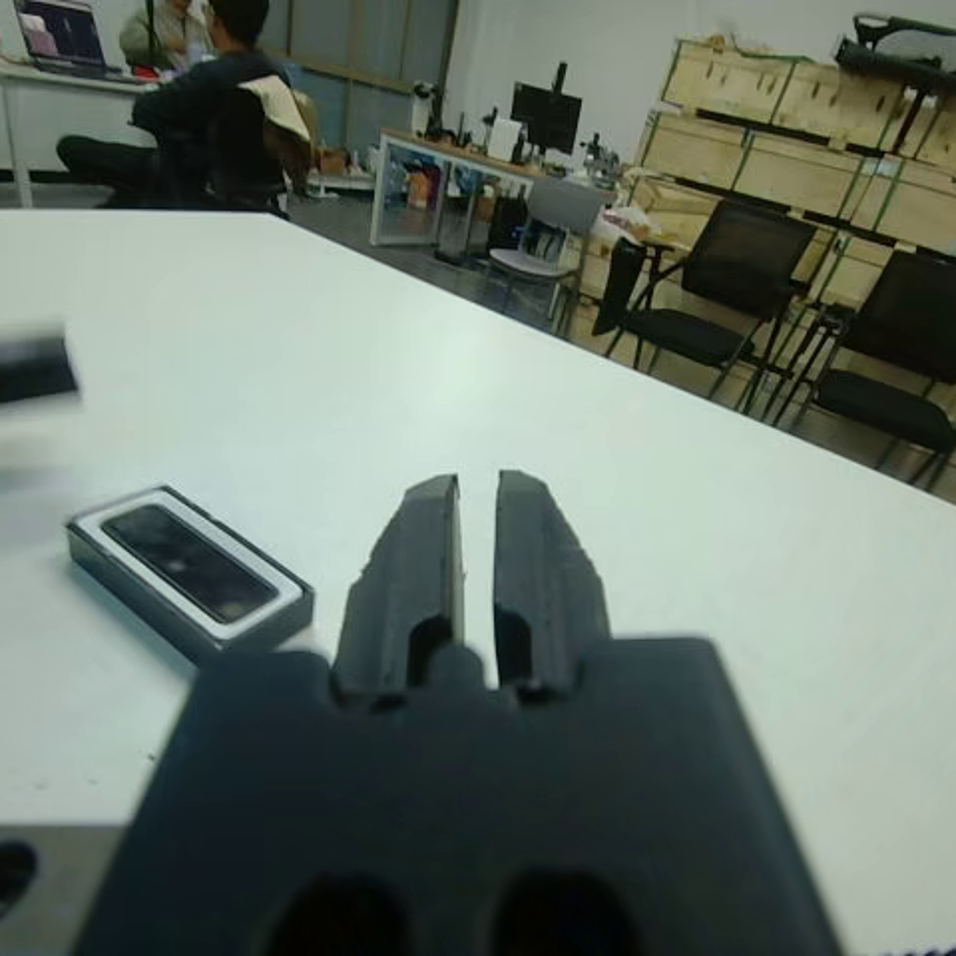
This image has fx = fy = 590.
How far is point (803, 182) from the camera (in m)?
2.31
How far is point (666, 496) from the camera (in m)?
0.43
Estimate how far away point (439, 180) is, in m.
3.99
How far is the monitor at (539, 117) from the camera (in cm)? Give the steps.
True size ≈ 39.3 cm
Edges: (512, 111), (576, 126)
Size in the image = √((576 − 512)² + (126 − 111)²) = 66 px
Depth = focal length × true size / size in the image = 590 × 39.3 / 66 = 351.3 cm
